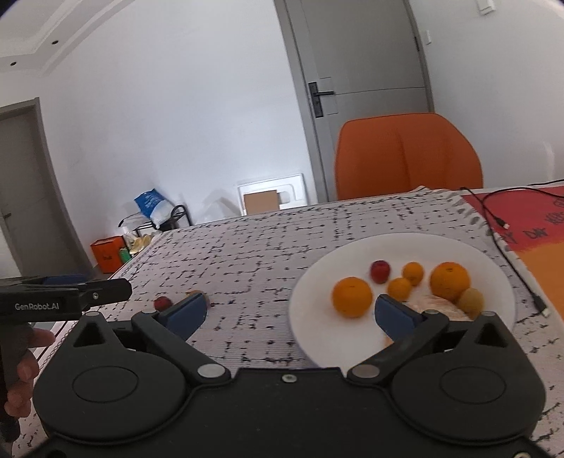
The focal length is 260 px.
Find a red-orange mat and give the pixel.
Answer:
(536, 226)

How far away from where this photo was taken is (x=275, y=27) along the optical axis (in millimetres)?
1317

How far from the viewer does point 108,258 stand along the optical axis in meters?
2.123

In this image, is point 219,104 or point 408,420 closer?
point 408,420

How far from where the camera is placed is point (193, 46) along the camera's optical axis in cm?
141.0

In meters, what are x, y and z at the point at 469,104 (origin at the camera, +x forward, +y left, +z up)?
(0.952, -0.885, 0.629)

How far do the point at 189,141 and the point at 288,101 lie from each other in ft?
2.525

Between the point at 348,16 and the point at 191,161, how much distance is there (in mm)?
1502

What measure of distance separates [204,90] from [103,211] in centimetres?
152.3

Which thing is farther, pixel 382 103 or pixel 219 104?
pixel 219 104

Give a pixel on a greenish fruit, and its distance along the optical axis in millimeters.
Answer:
(471, 301), 181 millimeters

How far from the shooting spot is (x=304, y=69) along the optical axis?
4.705ft

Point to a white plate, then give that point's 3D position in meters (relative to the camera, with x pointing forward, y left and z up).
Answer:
[479,270], at (0.209, -0.187, -0.037)

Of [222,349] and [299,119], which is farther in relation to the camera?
[299,119]

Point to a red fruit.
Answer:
(380, 271)

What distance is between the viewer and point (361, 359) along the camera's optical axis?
191mm

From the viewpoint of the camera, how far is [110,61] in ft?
4.763

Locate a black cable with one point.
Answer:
[500, 222]

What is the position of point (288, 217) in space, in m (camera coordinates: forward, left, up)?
(0.520, 0.003, 0.030)

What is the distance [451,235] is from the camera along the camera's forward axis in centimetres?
32.6

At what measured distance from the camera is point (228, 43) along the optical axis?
1.390 meters

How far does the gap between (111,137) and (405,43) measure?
2.344 metres
